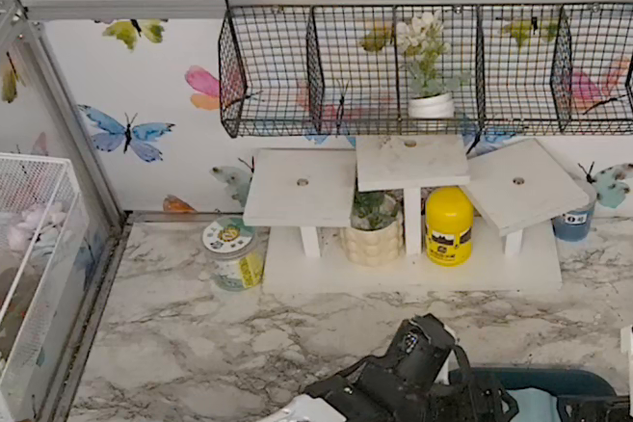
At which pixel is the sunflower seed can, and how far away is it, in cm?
(235, 250), 107.7 cm
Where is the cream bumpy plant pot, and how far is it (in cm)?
(376, 227), 113.1 cm
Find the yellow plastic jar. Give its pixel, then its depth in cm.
(449, 209), 107.7 cm
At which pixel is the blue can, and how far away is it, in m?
(569, 226), 1.179 m
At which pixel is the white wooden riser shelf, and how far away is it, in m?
(436, 216), 1.087 m
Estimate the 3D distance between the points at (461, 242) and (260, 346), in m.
0.336
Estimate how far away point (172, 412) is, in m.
0.998
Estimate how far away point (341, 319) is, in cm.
110.4
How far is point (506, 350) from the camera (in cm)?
106.4
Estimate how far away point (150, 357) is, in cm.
106.2
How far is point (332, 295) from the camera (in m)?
1.133
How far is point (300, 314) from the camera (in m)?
1.109
